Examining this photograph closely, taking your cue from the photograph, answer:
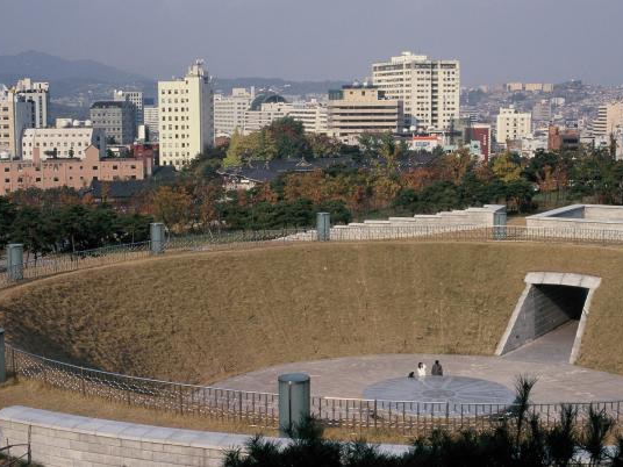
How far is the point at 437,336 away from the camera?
96.5ft

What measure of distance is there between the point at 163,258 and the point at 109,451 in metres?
17.2

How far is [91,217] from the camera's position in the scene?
41046 mm

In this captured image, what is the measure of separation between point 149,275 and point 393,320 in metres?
7.94

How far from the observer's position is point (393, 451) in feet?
40.1

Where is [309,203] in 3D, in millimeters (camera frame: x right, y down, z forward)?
(-84, -1412, 44410)

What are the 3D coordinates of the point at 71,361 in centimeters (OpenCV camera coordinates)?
(-606, 324, 2344)

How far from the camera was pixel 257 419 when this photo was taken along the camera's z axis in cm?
1691

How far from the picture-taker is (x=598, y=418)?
9.54m

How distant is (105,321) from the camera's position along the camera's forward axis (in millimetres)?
26727

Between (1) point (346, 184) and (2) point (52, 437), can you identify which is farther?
(1) point (346, 184)

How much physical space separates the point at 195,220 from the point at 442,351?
27017 mm

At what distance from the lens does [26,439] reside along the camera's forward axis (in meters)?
14.8

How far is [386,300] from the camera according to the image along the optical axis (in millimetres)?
30681

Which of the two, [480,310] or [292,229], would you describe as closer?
[480,310]

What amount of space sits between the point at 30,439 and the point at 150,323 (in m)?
12.8

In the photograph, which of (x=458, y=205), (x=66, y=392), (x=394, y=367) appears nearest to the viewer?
(x=66, y=392)

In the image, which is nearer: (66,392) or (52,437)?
(52,437)

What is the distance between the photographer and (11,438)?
14890 mm

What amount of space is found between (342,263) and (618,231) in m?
9.59

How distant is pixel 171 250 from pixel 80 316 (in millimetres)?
7528

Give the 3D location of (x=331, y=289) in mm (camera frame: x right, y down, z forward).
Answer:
(679, 1883, 31139)

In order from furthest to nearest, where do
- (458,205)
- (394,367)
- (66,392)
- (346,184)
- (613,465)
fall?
1. (346,184)
2. (458,205)
3. (394,367)
4. (66,392)
5. (613,465)
